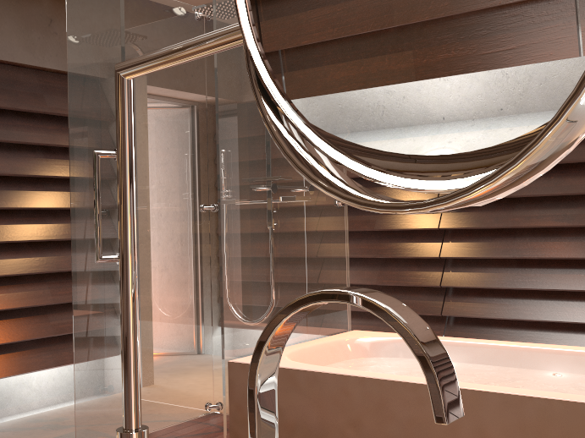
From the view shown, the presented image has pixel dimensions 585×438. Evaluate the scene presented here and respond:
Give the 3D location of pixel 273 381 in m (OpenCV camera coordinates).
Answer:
(-0.01, 0.12, 0.57)

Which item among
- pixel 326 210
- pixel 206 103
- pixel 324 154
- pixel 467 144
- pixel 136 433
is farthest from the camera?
pixel 206 103

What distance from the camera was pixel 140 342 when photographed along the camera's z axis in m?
3.67

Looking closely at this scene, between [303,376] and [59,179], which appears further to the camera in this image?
[59,179]

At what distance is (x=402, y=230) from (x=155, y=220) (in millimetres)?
2041

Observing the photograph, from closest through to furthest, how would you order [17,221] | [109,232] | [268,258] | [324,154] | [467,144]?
[467,144] → [324,154] → [109,232] → [268,258] → [17,221]

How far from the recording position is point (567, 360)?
287 centimetres

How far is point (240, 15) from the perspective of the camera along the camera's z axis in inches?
13.3

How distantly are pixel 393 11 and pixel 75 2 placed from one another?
10.4 feet

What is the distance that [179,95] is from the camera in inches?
154

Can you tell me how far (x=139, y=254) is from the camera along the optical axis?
368cm

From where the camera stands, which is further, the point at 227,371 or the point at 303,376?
the point at 227,371

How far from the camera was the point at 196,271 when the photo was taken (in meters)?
4.00

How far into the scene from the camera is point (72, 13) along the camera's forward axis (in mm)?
3256

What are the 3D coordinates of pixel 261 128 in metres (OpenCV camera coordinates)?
(-0.13, -0.37, 3.05)

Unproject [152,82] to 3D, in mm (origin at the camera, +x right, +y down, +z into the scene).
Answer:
(-704, -689, 3776)

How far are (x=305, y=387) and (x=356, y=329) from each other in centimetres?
276

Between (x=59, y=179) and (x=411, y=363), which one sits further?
(x=59, y=179)

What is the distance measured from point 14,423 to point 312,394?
2103mm

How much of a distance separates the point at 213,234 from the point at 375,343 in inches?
46.6

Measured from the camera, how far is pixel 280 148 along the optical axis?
33 centimetres

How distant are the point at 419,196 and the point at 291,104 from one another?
4.76 m

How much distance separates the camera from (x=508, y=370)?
9.60 feet
